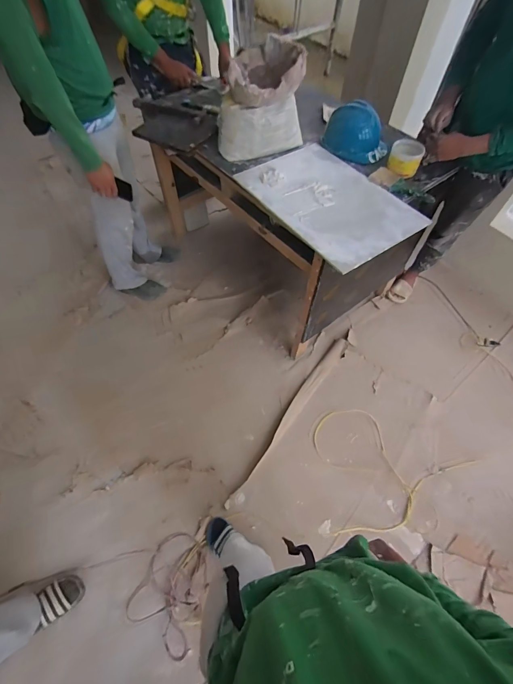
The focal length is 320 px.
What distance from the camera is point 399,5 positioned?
1.548 m

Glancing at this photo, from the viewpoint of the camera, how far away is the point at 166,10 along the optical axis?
55.98 inches

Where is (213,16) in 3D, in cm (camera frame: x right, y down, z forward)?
(-19.5, -146.2, 145.7)

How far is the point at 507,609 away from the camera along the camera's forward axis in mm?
1143

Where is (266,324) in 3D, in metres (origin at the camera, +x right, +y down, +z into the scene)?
(0.054, -0.096, 1.777)

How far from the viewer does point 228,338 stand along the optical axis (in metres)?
1.755

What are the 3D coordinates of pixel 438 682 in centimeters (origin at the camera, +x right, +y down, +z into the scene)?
(12.4, 23.2, 22.1)

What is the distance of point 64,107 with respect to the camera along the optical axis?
1027 millimetres

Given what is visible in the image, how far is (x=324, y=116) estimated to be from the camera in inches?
56.38

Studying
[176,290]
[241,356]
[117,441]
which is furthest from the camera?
[176,290]

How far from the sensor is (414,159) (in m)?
1.155

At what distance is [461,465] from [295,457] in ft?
2.339

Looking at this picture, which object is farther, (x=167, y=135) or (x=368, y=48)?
(x=368, y=48)

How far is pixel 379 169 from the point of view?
1.199 m

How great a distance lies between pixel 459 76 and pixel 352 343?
1135mm

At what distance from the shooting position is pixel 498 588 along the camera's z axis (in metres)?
1.174

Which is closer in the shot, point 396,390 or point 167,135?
point 167,135

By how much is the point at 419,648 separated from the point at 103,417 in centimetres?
151.7

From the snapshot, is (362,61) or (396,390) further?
(362,61)

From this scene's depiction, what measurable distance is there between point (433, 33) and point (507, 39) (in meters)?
0.849

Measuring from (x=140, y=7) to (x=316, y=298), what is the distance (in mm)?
1451

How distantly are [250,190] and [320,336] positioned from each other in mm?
860

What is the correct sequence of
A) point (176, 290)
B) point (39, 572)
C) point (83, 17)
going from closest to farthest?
point (83, 17), point (39, 572), point (176, 290)
